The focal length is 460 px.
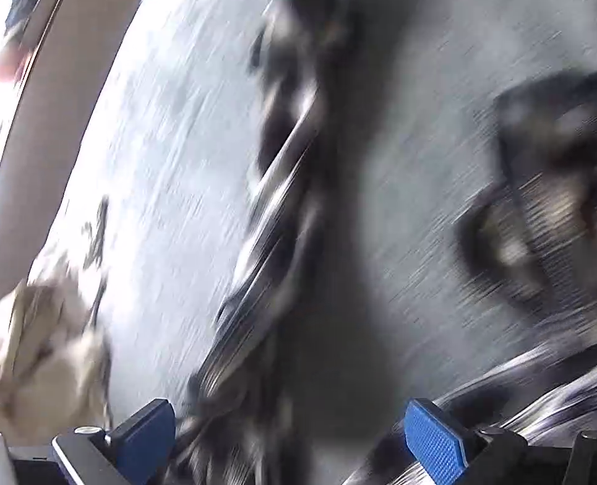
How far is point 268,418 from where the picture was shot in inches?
12.45

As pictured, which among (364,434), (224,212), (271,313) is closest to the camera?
(364,434)

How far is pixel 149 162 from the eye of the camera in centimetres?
57.2

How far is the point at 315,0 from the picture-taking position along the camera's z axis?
12.90 inches

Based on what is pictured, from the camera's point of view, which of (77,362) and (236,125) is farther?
(77,362)

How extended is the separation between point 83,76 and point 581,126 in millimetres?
1555

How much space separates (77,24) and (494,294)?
61.06 inches

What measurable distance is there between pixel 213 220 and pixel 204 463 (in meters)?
0.218

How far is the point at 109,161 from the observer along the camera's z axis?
2.334ft

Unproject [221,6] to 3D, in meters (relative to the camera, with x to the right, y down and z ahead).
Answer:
(-0.093, -0.295, 0.516)

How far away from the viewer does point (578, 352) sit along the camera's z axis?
0.176 metres

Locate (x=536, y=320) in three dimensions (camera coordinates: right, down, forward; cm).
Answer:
(11.2, 3.4, 19.6)

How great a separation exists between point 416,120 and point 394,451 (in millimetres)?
193

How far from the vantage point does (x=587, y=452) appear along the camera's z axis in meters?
0.073

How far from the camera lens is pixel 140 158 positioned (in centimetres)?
60.0

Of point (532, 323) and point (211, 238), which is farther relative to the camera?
point (211, 238)

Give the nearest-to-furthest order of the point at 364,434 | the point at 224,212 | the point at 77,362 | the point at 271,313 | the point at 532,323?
the point at 532,323
the point at 364,434
the point at 271,313
the point at 224,212
the point at 77,362

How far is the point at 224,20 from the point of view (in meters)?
0.498

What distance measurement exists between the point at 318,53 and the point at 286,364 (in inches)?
9.02

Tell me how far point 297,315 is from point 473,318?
13.1 centimetres

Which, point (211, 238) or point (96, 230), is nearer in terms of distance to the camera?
point (211, 238)

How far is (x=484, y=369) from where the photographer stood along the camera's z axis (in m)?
0.211

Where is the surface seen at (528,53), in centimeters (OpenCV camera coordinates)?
(12.7, -10.9, 22.0)
